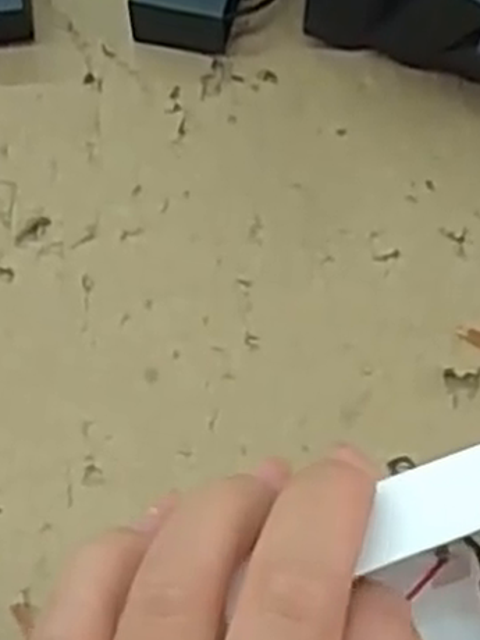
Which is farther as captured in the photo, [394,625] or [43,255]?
[43,255]

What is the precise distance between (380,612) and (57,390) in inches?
4.73

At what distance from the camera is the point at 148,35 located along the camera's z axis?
0.315 metres

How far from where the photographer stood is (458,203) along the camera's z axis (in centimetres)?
29.7

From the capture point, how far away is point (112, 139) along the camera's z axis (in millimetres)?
305

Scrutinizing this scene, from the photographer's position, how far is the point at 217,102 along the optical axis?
312 mm

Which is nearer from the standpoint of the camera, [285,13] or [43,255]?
[43,255]

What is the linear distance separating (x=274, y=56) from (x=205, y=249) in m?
0.069

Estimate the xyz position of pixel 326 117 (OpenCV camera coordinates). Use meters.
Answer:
(0.025, -0.059, 0.310)

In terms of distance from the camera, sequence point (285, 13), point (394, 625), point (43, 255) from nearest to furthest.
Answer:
point (394, 625), point (43, 255), point (285, 13)

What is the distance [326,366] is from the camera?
27.5cm

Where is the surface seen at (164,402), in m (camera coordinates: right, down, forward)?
(-0.020, 0.022, 0.269)

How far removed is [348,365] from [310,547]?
10.7cm

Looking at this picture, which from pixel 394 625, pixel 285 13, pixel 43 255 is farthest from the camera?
pixel 285 13

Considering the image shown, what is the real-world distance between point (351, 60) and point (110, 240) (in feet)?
0.303

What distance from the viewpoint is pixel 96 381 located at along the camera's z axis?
0.270m

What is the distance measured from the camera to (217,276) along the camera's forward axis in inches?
11.24

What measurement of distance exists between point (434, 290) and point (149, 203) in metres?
0.083

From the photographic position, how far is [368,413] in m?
0.270

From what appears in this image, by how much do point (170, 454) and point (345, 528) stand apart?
89 mm

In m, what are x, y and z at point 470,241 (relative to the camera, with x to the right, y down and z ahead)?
(0.064, -0.021, 0.291)

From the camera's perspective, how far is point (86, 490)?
25.8 centimetres
